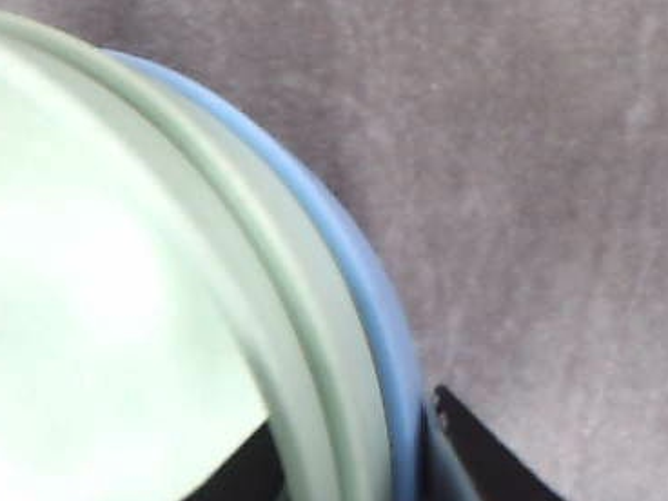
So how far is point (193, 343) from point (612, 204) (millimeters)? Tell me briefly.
A string stretched from point (193, 343) to point (612, 204) would measure 91 millimeters.
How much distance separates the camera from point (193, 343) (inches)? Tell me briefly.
Point (193, 343) appears at a camera distance of 6.1 inches.
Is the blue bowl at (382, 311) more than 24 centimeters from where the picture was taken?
no
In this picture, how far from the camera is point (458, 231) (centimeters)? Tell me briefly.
The camera is separated from point (458, 231) by 17.9 centimeters.
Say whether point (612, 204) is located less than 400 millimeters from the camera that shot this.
yes
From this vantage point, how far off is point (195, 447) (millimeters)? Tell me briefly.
The depth of point (195, 447) is 158 millimeters.
